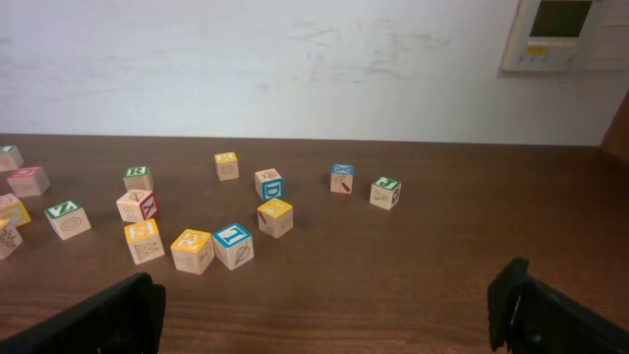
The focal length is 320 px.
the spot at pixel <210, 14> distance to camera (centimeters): 53.7
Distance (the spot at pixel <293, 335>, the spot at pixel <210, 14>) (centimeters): 51.4
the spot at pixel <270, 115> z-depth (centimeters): 62.5
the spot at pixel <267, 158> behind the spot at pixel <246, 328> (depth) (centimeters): 28.9
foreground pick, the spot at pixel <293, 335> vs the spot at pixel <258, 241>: spot at pixel <293, 335>
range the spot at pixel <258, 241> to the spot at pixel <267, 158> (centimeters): 21.8
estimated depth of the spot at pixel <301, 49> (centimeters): 56.6
